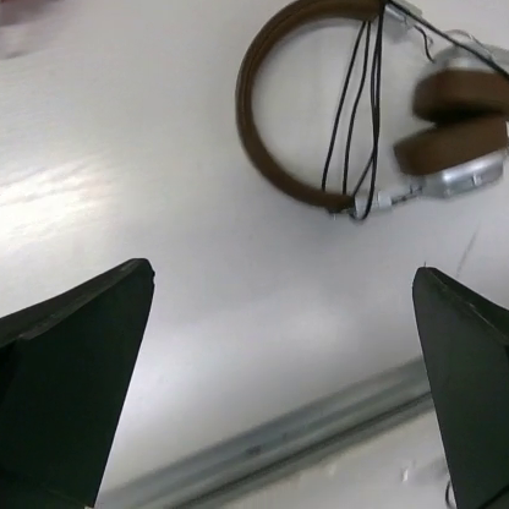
**Does the width of the headphones at (x=472, y=92) exceed 0.1 m? Reply YES or NO.**
YES

**I want to know how far the headphones at (x=472, y=92) is from the brown headband at (x=346, y=4).**
0.106 m

